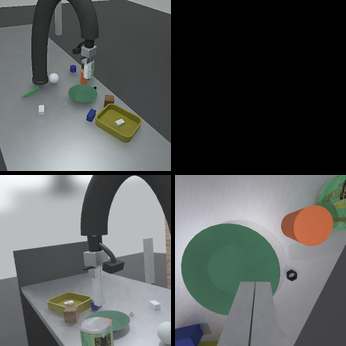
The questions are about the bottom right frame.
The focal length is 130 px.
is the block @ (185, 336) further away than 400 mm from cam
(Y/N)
N

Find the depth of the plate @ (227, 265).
211 mm

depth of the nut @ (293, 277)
217 mm

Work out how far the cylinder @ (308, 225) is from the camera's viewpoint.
122 mm

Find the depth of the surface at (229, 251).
204 mm

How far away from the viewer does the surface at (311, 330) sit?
1042 mm

